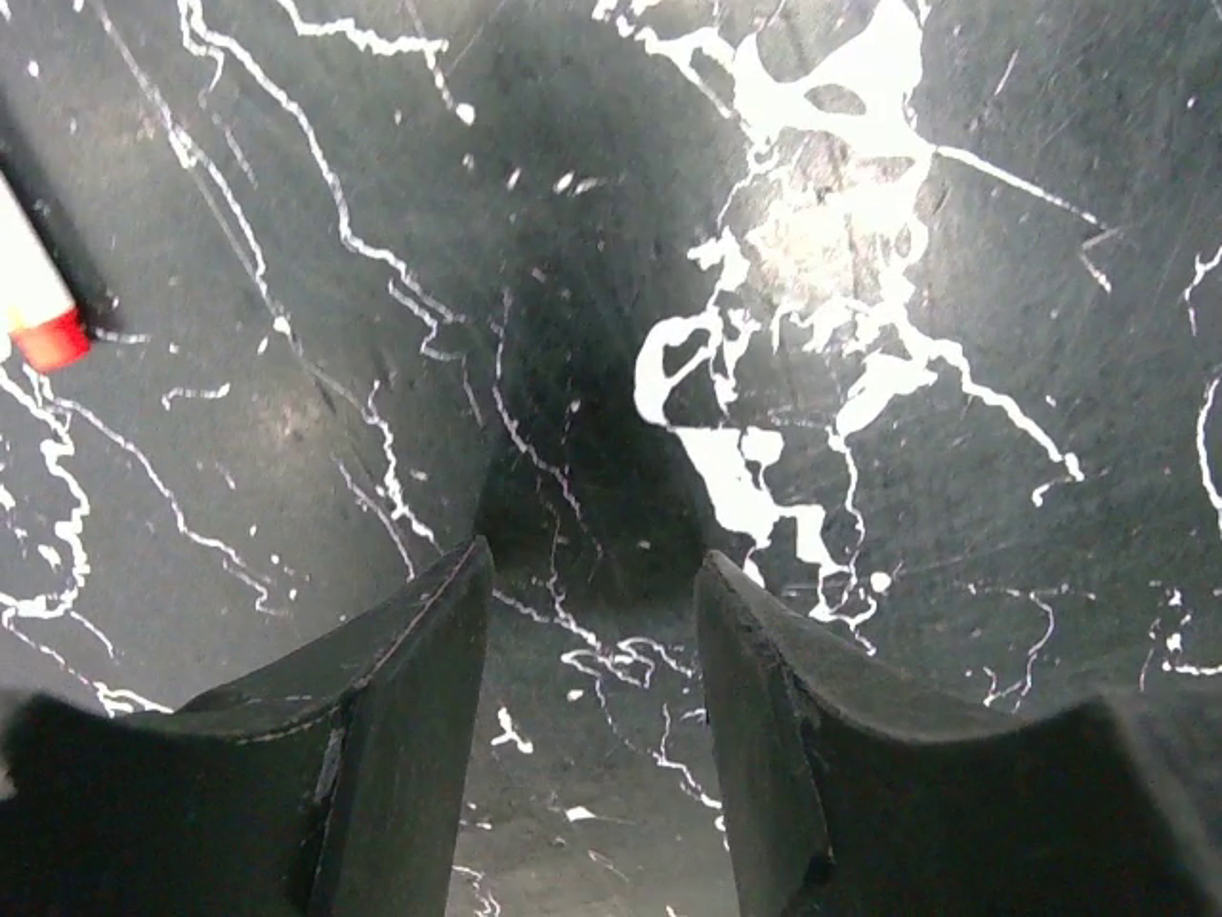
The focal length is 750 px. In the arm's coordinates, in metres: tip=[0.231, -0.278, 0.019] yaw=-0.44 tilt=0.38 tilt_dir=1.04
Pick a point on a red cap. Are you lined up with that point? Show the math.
Red cap: pixel (58, 342)
Going straight down, the gripper lands at: (588, 550)
Gap right in the picture ≈ -0.086 m
Gap up in the picture ≈ 0.048 m
Picture right, in the arm's axes = (cos(yaw), sin(yaw)) = (cos(-0.44), sin(-0.44)) = (0.905, -0.426)
Picture up, in the arm's axes = (-sin(yaw), cos(yaw)) = (0.426, 0.905)
Move = gap right × picture right + gap up × picture up = -0.086 × (0.905, -0.426) + 0.048 × (0.426, 0.905) = (-0.057, 0.080) m
New position = tip + move = (0.231, -0.278) + (-0.057, 0.080) = (0.174, -0.198) m
Length of the move = √((-0.057)² + 0.080²) = 0.098 m
Lined up (within 0.02 m)? 0.098 ≥ 0.02, so no
